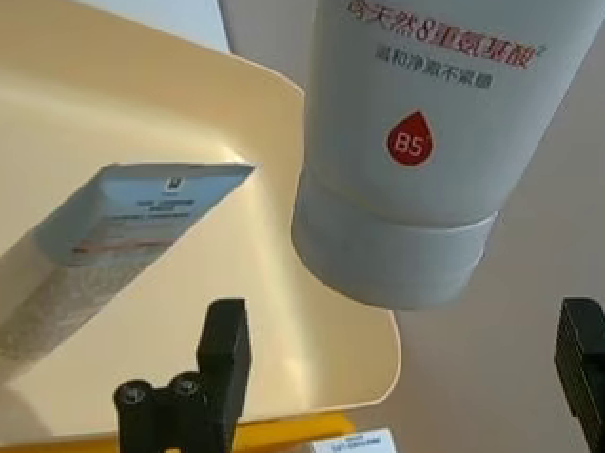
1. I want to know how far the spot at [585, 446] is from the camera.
The depth of the spot at [585, 446] is 40.2 centimeters.
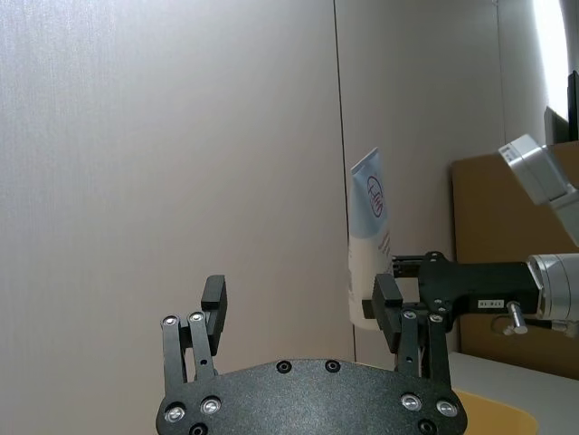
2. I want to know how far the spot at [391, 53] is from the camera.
The depth of the spot at [391, 53] is 77.1 centimeters.
